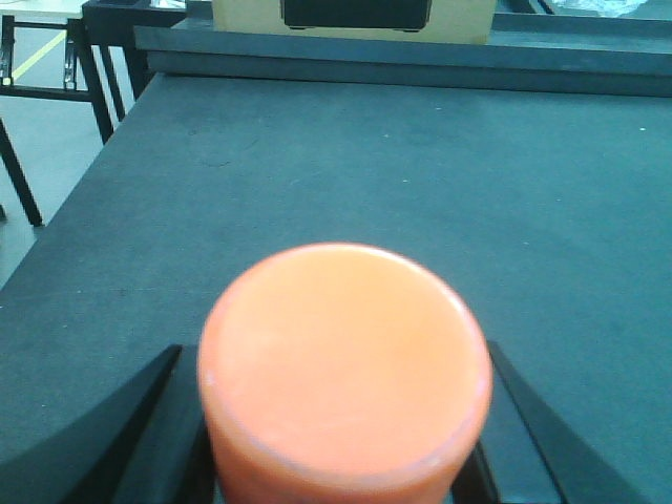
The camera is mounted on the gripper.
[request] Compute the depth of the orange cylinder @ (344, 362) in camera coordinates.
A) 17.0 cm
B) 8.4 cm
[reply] B) 8.4 cm
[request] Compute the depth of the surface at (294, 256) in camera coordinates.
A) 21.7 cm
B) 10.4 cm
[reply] B) 10.4 cm
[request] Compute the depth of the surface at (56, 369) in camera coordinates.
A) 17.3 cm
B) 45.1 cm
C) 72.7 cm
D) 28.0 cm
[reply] B) 45.1 cm
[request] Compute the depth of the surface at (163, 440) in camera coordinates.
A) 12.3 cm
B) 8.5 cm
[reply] B) 8.5 cm
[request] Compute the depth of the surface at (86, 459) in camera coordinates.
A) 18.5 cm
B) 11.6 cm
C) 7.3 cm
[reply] C) 7.3 cm
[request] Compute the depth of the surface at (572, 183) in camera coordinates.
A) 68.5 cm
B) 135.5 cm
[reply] A) 68.5 cm
